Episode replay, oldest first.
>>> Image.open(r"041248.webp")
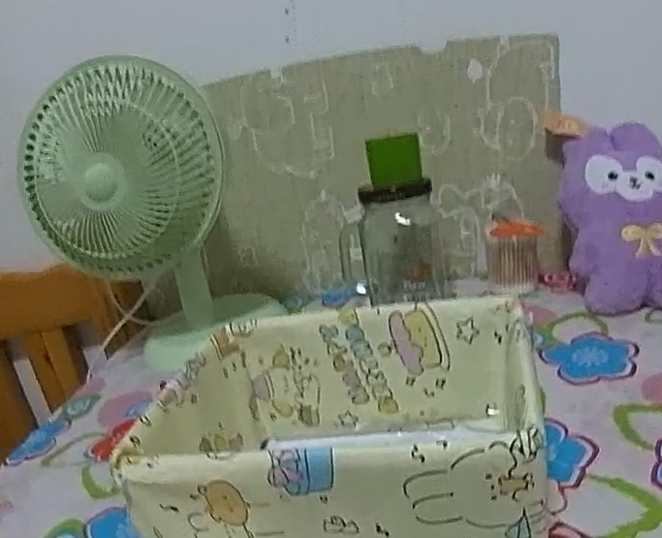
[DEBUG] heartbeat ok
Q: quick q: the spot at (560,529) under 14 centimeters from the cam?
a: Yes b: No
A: b
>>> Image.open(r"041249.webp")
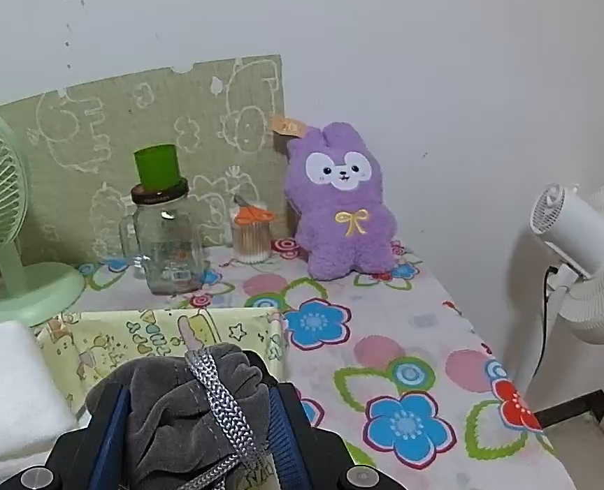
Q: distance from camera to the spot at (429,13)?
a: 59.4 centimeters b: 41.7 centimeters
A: a
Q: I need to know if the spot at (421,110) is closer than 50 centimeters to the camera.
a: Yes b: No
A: b
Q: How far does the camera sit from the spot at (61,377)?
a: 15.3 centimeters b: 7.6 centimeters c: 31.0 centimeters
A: c
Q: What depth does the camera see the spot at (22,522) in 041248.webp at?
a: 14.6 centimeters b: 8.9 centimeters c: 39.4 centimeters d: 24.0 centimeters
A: c
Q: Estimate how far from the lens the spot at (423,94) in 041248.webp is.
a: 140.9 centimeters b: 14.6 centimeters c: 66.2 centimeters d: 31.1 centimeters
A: c
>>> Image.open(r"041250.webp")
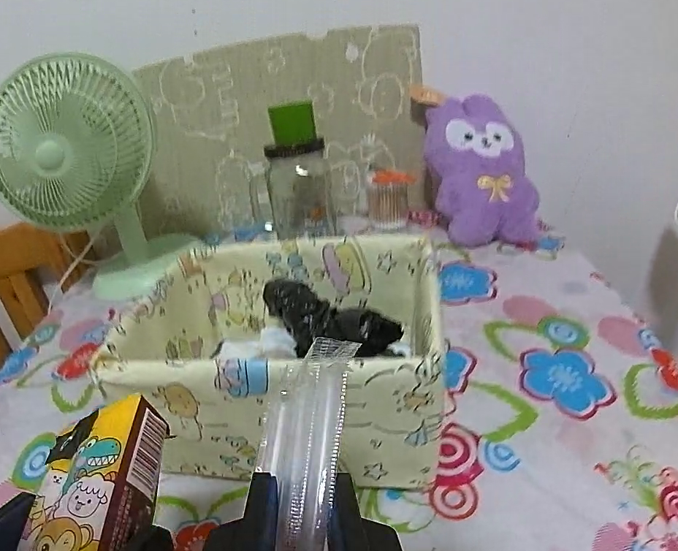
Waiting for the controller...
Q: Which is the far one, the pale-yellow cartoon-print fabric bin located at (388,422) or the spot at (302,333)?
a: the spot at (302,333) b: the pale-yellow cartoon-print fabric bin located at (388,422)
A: a
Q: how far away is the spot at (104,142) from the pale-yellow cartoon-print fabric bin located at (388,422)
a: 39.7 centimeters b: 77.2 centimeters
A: a
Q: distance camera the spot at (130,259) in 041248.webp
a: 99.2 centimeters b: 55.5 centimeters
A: b
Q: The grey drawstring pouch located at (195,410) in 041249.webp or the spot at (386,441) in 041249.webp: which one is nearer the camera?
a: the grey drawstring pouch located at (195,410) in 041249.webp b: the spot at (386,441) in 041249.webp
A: a
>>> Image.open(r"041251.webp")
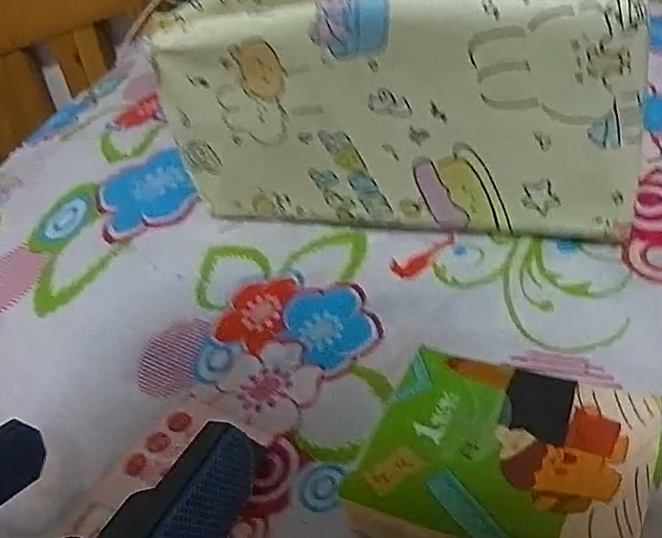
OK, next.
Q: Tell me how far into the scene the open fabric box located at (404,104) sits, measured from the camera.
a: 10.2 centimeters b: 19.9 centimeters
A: b
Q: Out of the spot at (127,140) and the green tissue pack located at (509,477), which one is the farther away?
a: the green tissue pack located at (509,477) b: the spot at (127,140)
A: b
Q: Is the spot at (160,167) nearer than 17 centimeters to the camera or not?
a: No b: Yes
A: a
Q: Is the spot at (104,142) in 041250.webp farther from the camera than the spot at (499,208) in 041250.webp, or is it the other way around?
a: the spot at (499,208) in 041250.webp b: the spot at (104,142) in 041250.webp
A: a
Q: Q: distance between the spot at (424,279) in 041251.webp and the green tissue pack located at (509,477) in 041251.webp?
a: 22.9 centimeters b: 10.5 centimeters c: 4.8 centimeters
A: b
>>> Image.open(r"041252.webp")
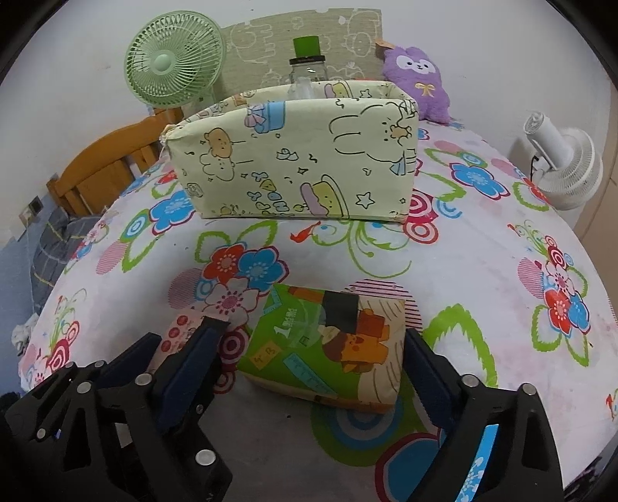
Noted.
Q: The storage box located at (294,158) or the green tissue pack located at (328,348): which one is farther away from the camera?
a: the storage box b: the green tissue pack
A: a
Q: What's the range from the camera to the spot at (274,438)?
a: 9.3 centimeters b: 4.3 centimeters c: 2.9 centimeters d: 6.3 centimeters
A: a
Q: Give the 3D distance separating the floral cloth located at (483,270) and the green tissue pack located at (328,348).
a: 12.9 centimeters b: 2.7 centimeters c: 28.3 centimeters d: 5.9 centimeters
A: a
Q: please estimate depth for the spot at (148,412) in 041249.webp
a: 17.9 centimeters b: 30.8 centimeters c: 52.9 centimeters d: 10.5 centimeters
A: d
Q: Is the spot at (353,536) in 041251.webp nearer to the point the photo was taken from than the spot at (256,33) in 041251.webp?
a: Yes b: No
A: a
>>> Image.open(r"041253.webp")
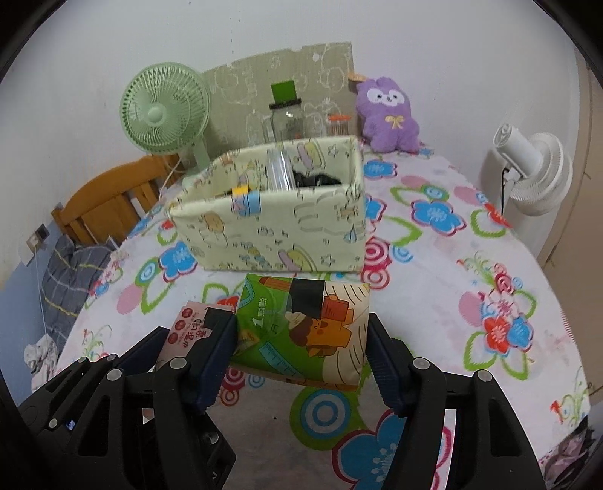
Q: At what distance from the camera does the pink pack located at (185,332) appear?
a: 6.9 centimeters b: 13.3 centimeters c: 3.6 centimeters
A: b
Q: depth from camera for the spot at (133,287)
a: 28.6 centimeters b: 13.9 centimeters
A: a
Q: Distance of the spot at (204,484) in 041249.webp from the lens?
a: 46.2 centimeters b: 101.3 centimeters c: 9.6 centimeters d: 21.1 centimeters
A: c
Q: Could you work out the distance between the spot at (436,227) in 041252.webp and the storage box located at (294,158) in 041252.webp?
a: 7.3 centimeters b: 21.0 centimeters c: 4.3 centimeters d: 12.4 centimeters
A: d
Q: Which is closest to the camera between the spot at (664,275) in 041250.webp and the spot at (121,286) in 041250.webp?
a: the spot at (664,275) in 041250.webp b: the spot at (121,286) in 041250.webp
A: b
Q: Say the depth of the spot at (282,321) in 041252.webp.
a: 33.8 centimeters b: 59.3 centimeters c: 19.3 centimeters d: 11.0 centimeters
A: d
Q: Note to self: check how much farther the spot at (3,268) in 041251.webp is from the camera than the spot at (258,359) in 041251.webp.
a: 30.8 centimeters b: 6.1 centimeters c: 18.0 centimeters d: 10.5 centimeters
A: d
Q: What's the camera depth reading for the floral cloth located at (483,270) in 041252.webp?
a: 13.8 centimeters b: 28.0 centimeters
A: a
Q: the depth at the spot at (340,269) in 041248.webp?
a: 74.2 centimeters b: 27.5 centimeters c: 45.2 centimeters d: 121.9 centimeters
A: a
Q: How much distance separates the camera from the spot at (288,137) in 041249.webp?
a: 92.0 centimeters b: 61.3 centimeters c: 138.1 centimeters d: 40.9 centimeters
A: b
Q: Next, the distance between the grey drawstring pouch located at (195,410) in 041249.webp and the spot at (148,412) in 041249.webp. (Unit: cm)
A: 1.3 centimeters.
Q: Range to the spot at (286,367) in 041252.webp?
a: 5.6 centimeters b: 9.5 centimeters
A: b
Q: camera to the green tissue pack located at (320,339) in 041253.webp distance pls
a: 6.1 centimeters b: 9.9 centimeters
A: b
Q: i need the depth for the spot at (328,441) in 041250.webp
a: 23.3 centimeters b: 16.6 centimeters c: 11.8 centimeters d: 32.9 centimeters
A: c
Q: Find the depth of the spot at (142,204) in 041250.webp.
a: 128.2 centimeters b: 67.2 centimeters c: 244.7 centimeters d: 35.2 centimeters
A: b
